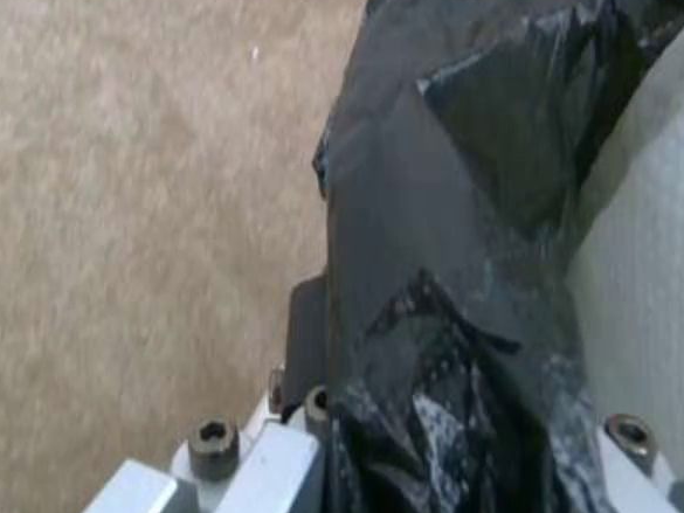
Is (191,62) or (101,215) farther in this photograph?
(191,62)

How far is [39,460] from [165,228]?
0.518ft

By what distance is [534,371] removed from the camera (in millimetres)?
86

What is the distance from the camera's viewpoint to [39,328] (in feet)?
1.259

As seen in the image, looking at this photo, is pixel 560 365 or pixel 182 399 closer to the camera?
pixel 560 365

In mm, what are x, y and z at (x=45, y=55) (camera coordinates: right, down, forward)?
(-248, -126, 466)

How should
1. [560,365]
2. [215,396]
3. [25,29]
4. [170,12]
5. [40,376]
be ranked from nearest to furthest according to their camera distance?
1. [560,365]
2. [40,376]
3. [215,396]
4. [25,29]
5. [170,12]

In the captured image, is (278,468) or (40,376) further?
(40,376)

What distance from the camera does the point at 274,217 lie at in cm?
48.8

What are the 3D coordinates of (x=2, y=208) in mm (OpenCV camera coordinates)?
(-248, -26, 406)

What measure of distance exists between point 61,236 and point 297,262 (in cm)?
18.3

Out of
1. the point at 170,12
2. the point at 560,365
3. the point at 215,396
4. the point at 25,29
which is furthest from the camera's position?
the point at 170,12

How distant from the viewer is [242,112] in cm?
51.7

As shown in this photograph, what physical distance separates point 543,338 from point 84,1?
1.705 feet

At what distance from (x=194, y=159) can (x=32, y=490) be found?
22.9 cm

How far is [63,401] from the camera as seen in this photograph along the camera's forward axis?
0.372 meters

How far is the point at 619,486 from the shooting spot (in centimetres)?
8.7

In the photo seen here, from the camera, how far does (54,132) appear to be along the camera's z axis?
444 millimetres

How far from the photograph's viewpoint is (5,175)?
1.365ft

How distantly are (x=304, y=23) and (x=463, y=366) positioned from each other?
1.764 ft

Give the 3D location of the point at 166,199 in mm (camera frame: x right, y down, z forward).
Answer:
(-143, -35, 458)

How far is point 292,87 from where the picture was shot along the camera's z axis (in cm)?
55.0

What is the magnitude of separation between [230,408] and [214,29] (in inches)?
11.04
